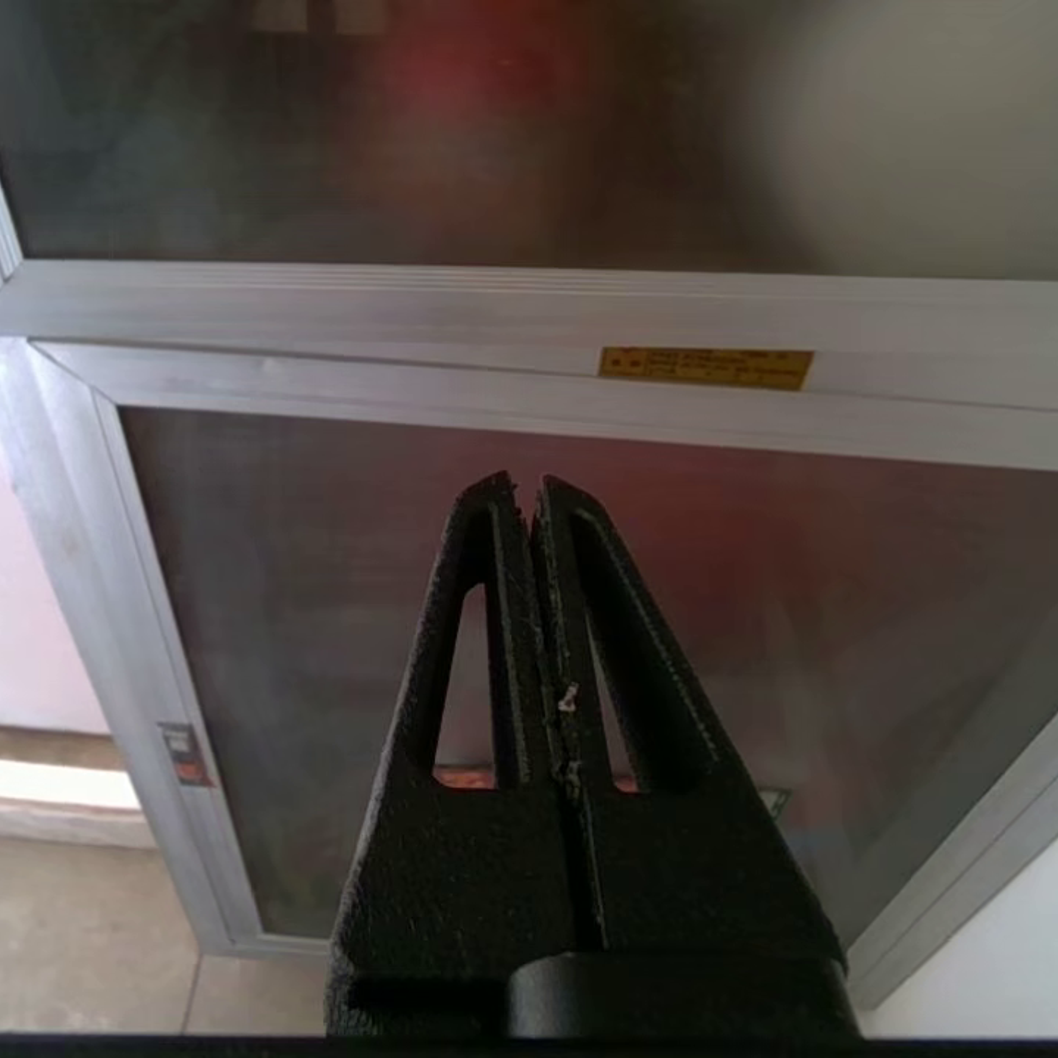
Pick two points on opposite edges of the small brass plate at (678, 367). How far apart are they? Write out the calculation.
True size ≈ 8.9 cm
Edges: (598, 366), (809, 371)
Size in pixels = √((809 - 598)² + (371 - 366)²) = 211 px
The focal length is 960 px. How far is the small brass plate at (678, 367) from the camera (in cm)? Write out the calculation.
Distance = focal length × true size / size in pixels = 960 × 8.9 / 211 = 40.5 cm
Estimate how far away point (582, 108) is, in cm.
34.3
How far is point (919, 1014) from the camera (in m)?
0.86
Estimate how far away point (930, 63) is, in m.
0.32
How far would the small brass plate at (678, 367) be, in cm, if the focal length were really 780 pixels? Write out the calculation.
Distance = focal length × true size / size in pixels = 780 × 8.9 / 211 = 32.9 cm
